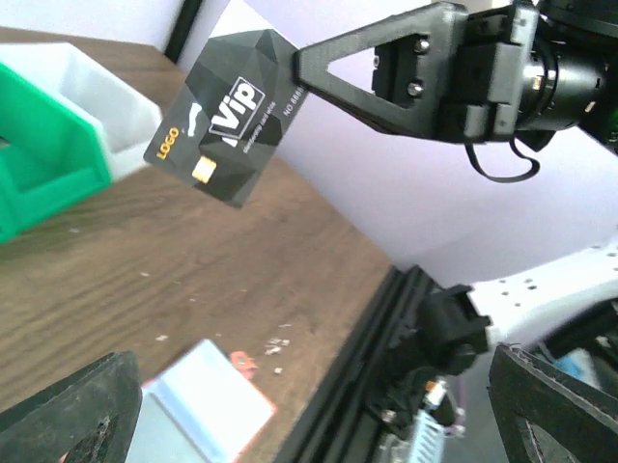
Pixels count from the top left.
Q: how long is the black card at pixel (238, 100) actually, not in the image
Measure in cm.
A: 8.2
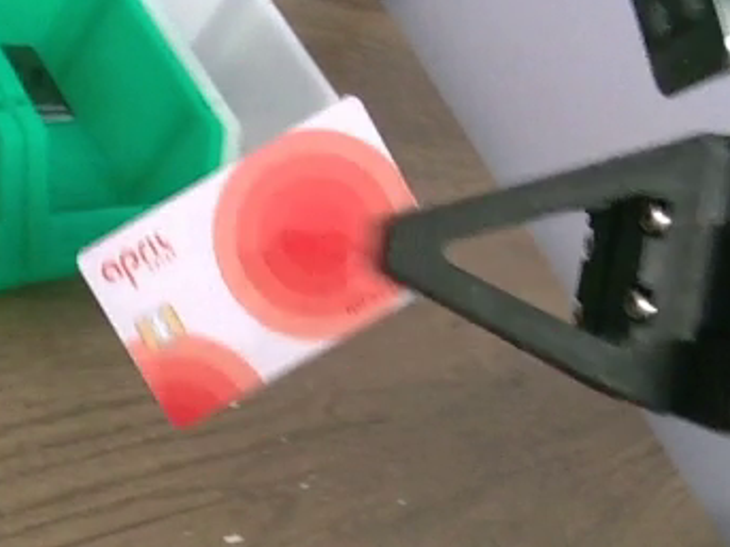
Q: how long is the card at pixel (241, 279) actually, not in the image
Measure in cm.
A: 8.5
